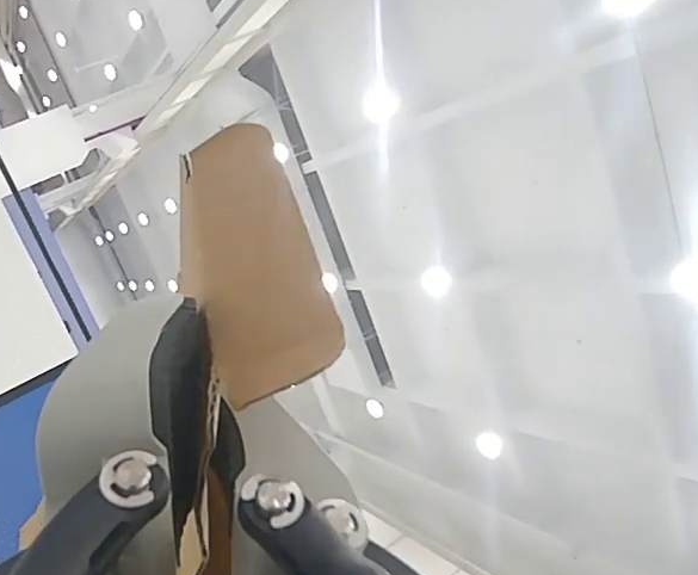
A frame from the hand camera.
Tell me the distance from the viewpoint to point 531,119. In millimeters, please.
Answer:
about 4354 millimeters
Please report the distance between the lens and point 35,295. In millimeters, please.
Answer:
about 2595 millimeters
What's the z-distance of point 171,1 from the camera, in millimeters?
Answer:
about 5532 millimeters
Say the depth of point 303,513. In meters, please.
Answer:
about 0.085 meters
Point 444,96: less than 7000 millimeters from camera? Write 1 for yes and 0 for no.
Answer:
1
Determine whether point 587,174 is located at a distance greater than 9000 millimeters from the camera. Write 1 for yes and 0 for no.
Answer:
0
